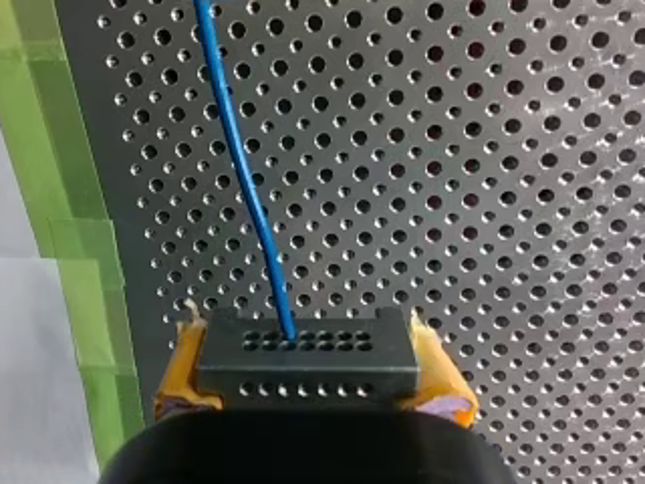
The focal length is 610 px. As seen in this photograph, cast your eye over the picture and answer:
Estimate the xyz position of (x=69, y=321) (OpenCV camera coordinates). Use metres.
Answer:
(-0.168, 0.053, 0.396)

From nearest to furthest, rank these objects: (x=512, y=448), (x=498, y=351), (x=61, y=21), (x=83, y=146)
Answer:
1. (x=61, y=21)
2. (x=83, y=146)
3. (x=498, y=351)
4. (x=512, y=448)

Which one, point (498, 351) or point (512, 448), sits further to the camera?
point (512, 448)

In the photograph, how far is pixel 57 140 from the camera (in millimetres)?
346

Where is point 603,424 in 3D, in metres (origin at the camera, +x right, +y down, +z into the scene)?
(0.184, 0.120, 0.403)

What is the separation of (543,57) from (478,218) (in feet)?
0.295

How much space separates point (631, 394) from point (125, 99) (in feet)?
1.171

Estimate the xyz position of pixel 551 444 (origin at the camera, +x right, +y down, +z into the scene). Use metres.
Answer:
(0.154, 0.136, 0.413)

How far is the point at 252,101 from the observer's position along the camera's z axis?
0.331 metres

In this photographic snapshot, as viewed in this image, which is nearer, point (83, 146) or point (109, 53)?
point (109, 53)

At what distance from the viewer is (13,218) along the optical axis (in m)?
0.368

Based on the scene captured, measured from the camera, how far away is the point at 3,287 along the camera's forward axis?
15.37 inches

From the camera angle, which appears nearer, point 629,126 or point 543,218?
point 629,126

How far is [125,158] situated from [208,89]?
2.55 inches

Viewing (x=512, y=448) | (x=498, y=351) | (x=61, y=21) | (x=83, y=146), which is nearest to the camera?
(x=61, y=21)

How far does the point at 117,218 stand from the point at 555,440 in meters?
0.320

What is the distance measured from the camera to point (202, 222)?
0.361 metres

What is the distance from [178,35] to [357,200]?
0.131m

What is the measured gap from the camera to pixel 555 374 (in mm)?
390

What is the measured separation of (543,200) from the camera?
1.137 feet

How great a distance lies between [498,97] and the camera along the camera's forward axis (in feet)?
1.059

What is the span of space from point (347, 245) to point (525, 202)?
0.102 metres

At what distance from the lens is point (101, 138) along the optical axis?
34.4 cm
